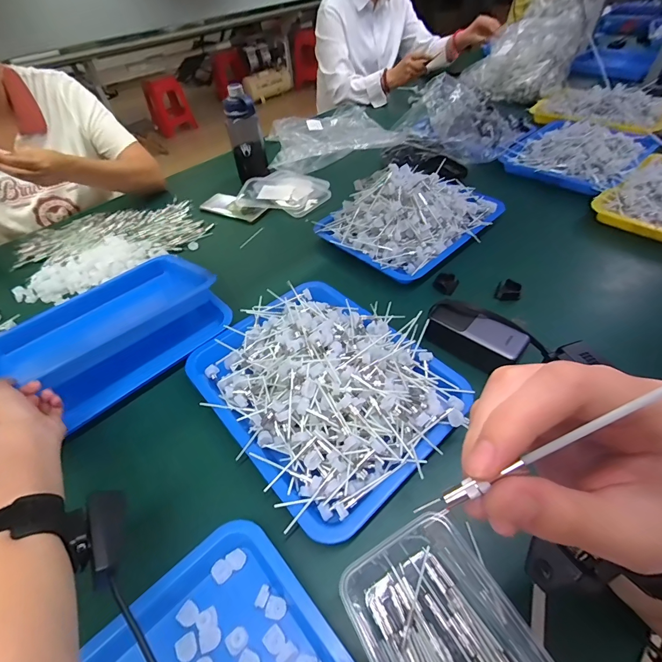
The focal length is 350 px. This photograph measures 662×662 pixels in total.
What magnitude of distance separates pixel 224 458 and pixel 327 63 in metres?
1.426

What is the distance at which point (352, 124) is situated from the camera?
1.125 meters

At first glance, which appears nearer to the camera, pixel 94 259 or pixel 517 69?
pixel 94 259

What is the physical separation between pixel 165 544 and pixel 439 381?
37.8 centimetres

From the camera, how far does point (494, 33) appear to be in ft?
3.942

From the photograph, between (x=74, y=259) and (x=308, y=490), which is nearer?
(x=308, y=490)

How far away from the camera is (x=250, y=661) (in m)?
0.302

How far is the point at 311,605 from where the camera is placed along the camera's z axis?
12.24 inches

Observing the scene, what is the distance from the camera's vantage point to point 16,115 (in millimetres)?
793

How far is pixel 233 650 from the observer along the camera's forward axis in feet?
1.010

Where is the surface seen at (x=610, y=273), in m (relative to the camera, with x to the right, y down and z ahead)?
(0.507, -0.105, 0.633)

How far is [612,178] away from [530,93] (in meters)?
0.574

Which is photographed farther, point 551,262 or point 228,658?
point 551,262

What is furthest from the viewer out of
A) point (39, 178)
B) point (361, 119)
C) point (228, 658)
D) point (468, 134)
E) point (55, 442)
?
point (361, 119)

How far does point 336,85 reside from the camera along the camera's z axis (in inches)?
51.72

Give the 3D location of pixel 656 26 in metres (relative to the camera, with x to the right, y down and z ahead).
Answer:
(1.504, -1.407, 1.613)

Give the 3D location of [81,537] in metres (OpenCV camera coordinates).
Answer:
(-0.197, 0.163, 0.275)

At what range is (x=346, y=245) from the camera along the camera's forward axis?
26.07 inches

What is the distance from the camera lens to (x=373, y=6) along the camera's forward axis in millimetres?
1252

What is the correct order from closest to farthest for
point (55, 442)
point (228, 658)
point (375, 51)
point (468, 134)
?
point (228, 658), point (55, 442), point (468, 134), point (375, 51)

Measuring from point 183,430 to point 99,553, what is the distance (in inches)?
8.22

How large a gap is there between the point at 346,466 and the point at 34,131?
103.2 centimetres

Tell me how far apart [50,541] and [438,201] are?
0.698m
